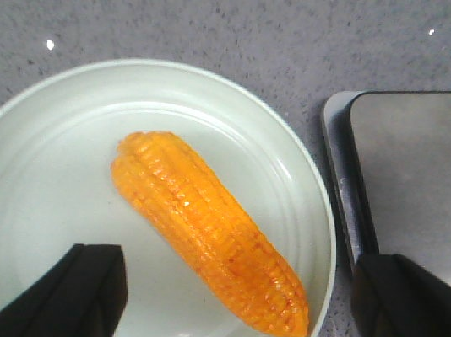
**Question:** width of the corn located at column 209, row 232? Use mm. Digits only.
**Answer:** 40

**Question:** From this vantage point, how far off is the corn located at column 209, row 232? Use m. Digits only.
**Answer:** 0.206

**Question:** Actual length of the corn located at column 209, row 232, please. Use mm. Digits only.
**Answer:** 137

